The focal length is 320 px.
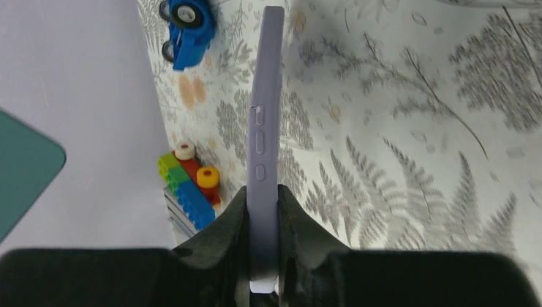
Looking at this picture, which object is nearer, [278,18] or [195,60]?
[278,18]

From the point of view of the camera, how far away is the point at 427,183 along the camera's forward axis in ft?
0.58

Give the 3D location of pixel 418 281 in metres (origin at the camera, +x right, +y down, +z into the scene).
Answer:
(0.015, 0.013, 0.032)

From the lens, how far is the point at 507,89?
0.438 ft

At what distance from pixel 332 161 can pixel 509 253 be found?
4.49 inches

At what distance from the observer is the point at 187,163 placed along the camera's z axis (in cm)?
42.9

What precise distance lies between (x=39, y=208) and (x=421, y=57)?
0.62 meters

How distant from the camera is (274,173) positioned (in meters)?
0.13

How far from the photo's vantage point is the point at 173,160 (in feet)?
1.42

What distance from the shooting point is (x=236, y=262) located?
0.07 metres

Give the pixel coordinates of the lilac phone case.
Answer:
(265, 113)

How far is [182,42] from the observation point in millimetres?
267

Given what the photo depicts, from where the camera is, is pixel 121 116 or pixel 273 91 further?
pixel 121 116

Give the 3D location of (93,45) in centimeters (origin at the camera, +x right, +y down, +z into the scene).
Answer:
(-29.7, -18.1, 51.9)

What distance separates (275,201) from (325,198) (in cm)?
13.8

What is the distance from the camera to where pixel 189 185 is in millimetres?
397

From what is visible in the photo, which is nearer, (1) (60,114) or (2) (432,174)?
(2) (432,174)

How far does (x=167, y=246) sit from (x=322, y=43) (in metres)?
0.65
